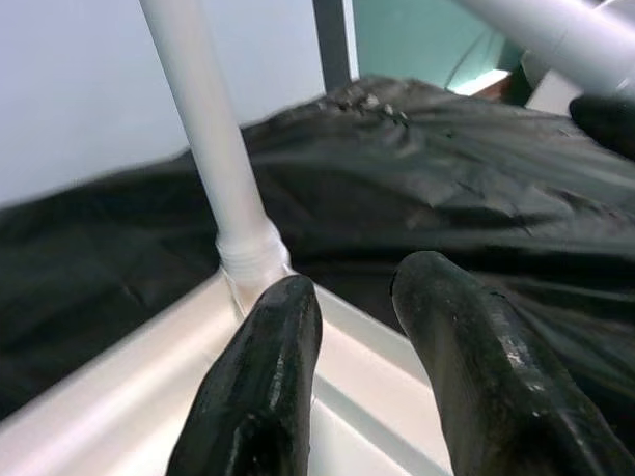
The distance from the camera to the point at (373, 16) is 30.5 in.
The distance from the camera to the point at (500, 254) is 12.8 in.
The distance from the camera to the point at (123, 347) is 10.9 in.
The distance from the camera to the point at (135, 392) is 10.5 in.
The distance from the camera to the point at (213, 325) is 11.8 in.
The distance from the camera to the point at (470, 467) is 2.5 in.
